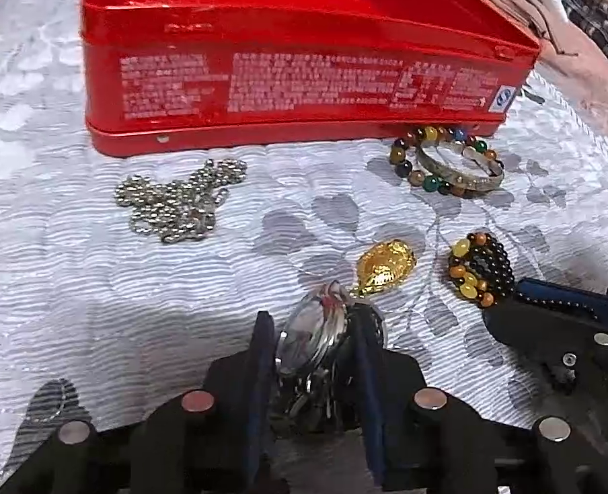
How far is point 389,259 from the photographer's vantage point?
6.05 inches

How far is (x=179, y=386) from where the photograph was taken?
0.115 m

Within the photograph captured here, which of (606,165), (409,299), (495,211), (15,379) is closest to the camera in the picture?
(15,379)

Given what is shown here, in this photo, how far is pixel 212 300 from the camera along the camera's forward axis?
0.445ft

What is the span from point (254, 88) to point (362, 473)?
147 mm

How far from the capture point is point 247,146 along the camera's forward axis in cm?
18.5

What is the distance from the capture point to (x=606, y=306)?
13.2 centimetres

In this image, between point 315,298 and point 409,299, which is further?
point 409,299

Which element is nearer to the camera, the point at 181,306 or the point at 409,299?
the point at 181,306

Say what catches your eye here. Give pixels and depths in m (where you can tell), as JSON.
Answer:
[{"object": "silver bangle", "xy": [461, 169]}, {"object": "gold pendant", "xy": [383, 269], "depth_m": 0.152}, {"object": "silver chain", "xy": [178, 202]}, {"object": "open red tin", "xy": [299, 81], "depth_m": 0.165}, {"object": "silver watch", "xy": [313, 350], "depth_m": 0.115}, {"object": "bed cover", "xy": [10, 283], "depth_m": 0.118}]

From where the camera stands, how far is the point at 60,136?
6.45 inches

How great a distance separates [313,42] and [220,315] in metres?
0.110

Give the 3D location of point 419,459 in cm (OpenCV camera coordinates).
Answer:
(2.1, 4.0, 6.8)

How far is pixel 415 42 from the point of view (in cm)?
16.5

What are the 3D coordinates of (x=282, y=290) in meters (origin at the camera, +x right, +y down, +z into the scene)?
(-0.008, 0.015, 0.144)

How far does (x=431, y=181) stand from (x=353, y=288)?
0.078 m

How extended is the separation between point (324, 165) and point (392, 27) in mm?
70

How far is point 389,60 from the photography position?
0.555ft
